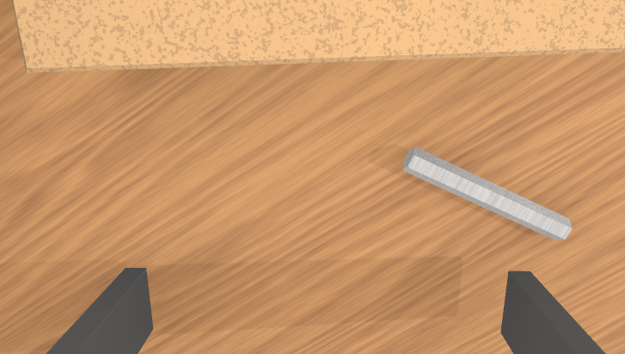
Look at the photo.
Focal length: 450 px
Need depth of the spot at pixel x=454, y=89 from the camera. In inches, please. Roughly 5 inches.
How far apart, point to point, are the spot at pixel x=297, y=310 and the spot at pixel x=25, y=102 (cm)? Roughly 9 centimeters.
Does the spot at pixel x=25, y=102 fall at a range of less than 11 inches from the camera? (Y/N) Y.
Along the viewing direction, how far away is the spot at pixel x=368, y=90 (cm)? Roughly 12 centimeters.
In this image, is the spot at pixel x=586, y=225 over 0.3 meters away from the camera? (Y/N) N.
